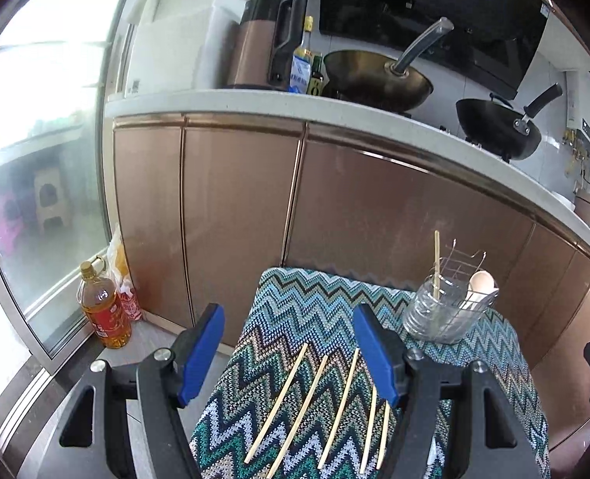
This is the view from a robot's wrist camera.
Is point [296, 115] in front of point [184, 382], as seen from the camera?
Answer: no
camera to point [247, 172] distance pls
Report lengths in centimeters.
Answer: 44.7
Say the depth of point [328, 336]. Report lengths in centimeters.
Answer: 34.8
Where along the depth axis is point [308, 385], counting from the camera? Report lengths in centimeters.
Answer: 26.8
Looking at this photo, what's the depth of point [103, 331]? Report lengths in centimeters.
Answer: 57.6
